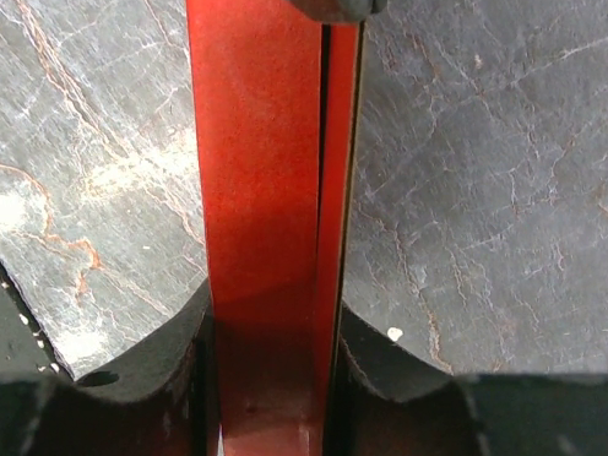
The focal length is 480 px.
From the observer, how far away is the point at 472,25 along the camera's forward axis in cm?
15.5

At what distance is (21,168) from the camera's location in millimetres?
174

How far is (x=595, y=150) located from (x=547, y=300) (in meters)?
0.063

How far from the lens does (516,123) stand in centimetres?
16.9

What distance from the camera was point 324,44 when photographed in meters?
0.077

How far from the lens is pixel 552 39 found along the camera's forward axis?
0.515 ft

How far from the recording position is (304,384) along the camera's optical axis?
4.36 inches

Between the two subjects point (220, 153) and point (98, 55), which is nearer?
point (220, 153)

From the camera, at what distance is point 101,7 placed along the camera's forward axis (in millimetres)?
150

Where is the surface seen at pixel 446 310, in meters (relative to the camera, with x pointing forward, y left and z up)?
(0.203, -0.059, -0.034)

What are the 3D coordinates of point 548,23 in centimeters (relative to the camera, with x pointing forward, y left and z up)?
(15.5, -7.7, 6.5)

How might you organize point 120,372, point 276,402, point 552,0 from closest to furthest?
point 120,372
point 276,402
point 552,0

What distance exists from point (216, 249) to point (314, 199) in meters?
0.022

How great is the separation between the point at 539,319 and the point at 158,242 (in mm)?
160

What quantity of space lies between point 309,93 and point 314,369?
0.198 feet

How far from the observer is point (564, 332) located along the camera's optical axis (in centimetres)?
20.8

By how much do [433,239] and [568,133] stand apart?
2.31 inches

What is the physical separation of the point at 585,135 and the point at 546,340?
8.9cm

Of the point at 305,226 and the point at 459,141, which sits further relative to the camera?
the point at 459,141

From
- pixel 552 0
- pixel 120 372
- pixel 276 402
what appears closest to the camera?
pixel 120 372

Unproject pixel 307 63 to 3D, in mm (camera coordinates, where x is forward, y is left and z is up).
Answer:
(77, 0, 27)

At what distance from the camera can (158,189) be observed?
178mm
